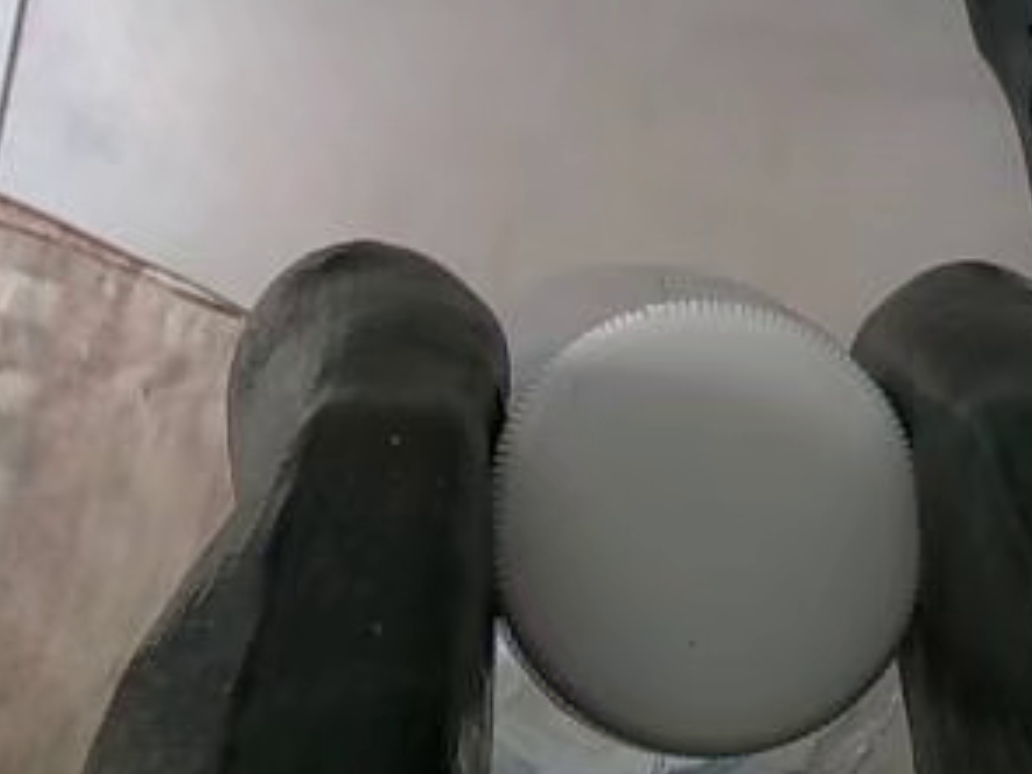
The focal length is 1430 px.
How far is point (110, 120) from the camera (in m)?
0.640
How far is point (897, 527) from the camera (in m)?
0.082
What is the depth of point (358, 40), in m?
0.610
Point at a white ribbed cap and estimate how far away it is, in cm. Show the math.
Location: (704, 467)
Endpoints: (706, 299), (706, 754)
Apparent size = 754 - 299 = 455 px
Physical size ≈ 2.6 cm
Distance = focal length * physical size / apparent size = 1430 * 2.6 / 455 = 8.2 cm
